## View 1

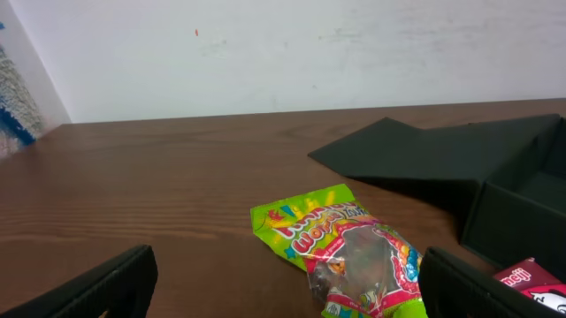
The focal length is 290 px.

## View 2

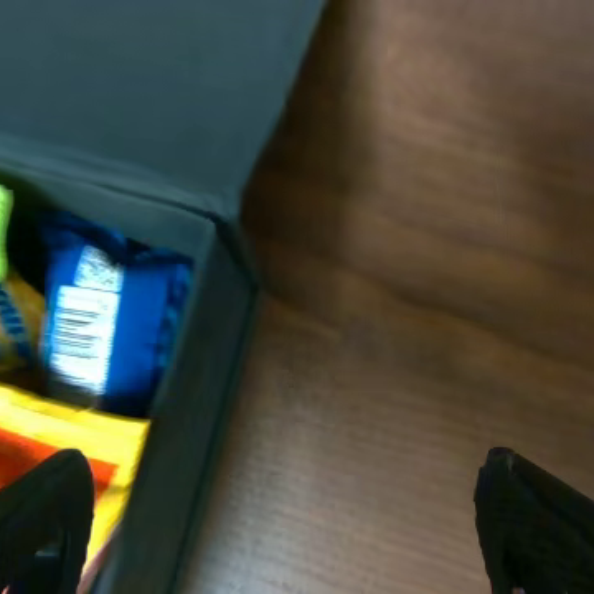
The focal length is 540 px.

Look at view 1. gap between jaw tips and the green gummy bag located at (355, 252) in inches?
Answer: Approximately 6.6 in
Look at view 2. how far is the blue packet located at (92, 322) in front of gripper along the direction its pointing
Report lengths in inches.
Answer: Approximately 2.1 in
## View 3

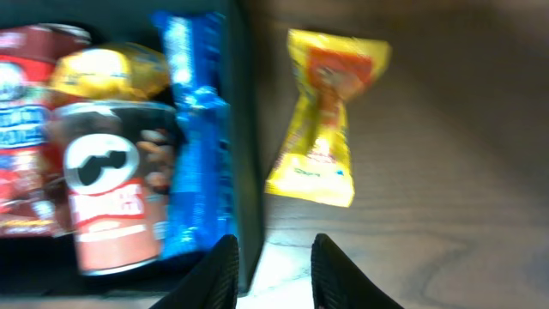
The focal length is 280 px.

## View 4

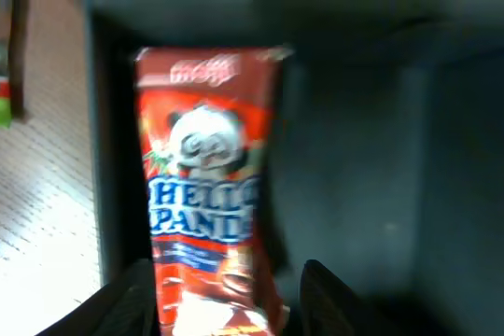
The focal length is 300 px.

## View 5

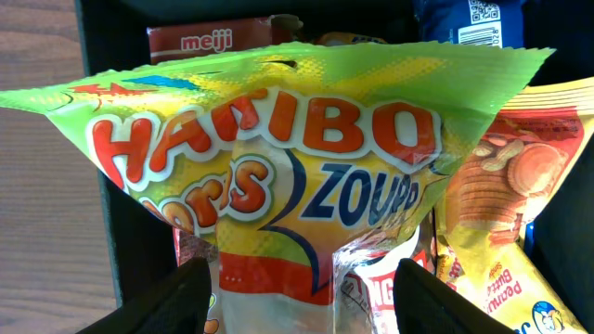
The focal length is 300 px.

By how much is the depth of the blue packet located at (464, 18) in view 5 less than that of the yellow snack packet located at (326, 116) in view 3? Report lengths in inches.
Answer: 2.5 in
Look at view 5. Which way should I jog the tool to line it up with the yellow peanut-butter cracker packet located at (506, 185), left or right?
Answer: Right
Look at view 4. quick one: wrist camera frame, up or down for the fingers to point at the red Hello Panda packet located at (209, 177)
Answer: Up
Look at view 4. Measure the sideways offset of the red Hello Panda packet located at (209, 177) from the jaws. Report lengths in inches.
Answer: 0.2 in to the left
